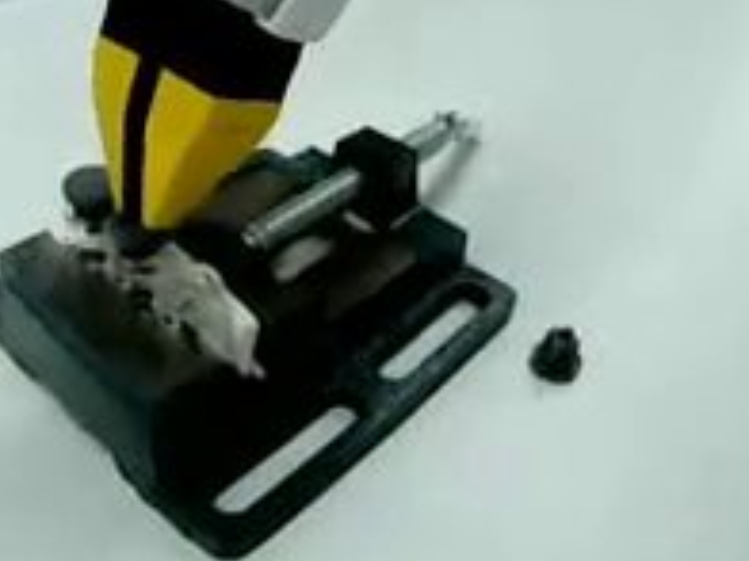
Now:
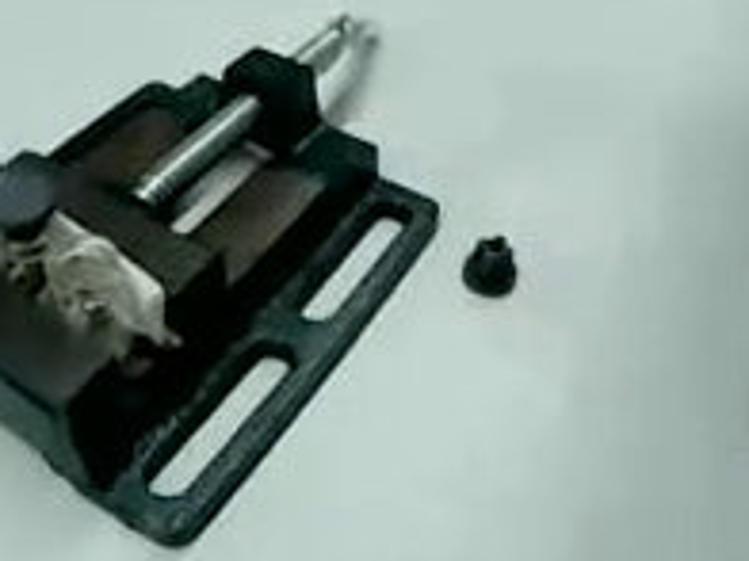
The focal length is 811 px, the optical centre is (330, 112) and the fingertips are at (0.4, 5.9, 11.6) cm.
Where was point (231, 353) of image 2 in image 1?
[308, 395]
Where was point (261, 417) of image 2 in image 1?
[327, 457]
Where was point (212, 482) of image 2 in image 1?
[271, 507]
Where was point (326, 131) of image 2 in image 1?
[422, 213]
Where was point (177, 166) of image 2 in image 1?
[283, 220]
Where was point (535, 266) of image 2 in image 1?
[598, 359]
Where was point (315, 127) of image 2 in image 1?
[412, 208]
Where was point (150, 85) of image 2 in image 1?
[263, 151]
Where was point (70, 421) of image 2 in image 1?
[151, 431]
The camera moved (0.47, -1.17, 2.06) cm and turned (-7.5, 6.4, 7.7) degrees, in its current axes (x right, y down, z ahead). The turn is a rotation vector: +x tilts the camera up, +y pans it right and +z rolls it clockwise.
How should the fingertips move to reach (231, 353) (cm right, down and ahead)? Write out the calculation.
Match in image 1: (308, 395)
Lens distortion: too large to triangulate
Depth by eye: about 22.3 cm
Right of the camera: about -2.8 cm
Down from the camera: about 6.9 cm
Offset = (right, down, depth) - fingertips = (-2.8, 6.9, 22.3) - (0.4, 5.9, 11.6) = (-3.2, 1.0, 10.7) cm
Would the fingertips close on that exact spot? no
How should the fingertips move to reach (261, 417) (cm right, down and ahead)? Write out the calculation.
Match in image 1: (327, 457)
Lens distortion: too large to triangulate
Depth by eye: about 20.8 cm
Right of the camera: about -1.9 cm
Down from the camera: about 8.3 cm
Offset = (right, down, depth) - fingertips = (-1.9, 8.3, 20.8) - (0.4, 5.9, 11.6) = (-2.3, 2.4, 9.2) cm
Would the fingertips close on that exact spot? no
